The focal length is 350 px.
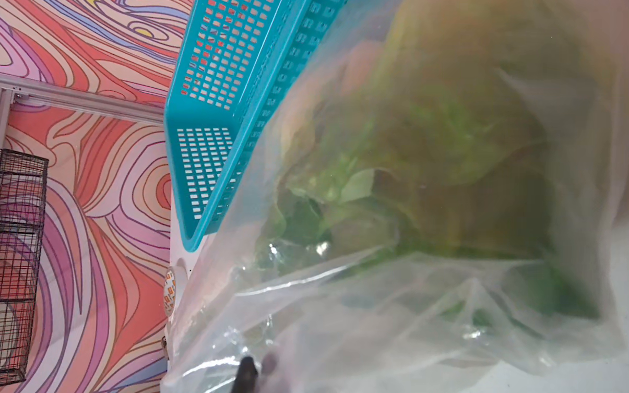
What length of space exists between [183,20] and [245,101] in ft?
0.755

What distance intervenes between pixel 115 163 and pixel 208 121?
418 mm

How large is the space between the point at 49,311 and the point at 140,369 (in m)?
0.224

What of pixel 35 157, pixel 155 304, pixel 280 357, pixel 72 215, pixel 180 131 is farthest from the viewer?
pixel 155 304

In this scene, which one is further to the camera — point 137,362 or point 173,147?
point 137,362

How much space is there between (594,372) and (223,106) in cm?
47.6

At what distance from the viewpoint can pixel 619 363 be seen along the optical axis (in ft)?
0.618

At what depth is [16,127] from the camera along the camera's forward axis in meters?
0.669

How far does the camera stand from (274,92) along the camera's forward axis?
272mm

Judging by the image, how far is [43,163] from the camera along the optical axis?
2.113 ft

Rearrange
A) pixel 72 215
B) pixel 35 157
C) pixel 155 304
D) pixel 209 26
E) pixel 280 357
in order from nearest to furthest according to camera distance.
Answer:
pixel 280 357
pixel 209 26
pixel 35 157
pixel 72 215
pixel 155 304

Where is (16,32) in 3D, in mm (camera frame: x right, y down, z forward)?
(-561, -289, 564)

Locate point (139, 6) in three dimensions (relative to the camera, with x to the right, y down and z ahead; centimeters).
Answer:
(-30.8, -31.2, 55.6)

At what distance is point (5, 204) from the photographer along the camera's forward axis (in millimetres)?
613

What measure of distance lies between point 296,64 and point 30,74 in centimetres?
75.0

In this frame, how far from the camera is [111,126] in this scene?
79.6cm

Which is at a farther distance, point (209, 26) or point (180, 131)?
point (180, 131)

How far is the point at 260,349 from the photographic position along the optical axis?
0.124 meters

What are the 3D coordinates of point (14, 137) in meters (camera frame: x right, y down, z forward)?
(-0.652, -0.119, 0.662)

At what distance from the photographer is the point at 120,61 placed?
0.680 metres

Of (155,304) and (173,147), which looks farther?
(155,304)

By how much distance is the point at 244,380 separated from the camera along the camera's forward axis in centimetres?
8.2

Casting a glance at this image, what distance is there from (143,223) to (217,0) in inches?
22.20
